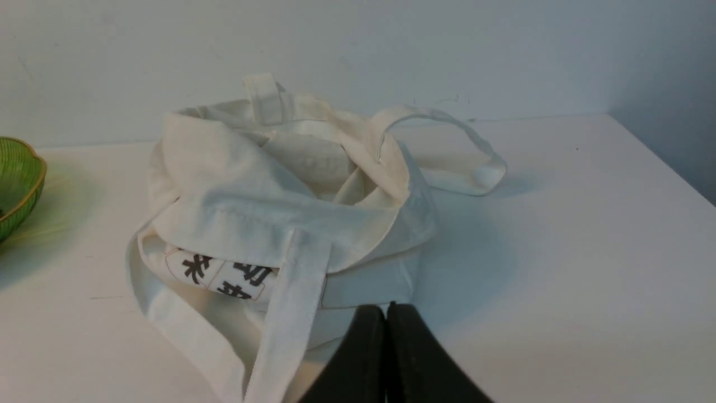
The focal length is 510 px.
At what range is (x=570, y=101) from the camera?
21.54 inches

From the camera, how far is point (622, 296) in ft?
1.059

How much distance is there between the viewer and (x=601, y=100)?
55.0 centimetres

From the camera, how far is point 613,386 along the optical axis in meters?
0.083

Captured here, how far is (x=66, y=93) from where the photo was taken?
0.511m

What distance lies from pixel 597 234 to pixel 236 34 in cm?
36.4

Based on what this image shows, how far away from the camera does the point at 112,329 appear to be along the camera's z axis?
1.022 feet

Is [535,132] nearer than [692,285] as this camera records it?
No

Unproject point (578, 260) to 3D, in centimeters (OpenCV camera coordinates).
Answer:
(15.2, 3.8, 35.2)

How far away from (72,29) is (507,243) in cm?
43.3

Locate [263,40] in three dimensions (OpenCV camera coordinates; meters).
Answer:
(-0.092, -0.160, 0.492)

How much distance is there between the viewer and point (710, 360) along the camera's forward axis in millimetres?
283

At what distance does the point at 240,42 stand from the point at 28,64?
0.205 m

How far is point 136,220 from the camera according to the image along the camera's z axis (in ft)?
1.349

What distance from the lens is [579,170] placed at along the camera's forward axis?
448 mm

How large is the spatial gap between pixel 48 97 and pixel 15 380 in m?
0.333

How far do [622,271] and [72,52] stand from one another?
510mm

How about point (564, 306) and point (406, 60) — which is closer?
point (564, 306)

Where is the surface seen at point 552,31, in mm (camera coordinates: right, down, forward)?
(190, -171, 499)

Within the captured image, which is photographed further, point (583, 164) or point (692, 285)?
point (583, 164)

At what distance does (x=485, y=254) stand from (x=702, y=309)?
0.134 metres
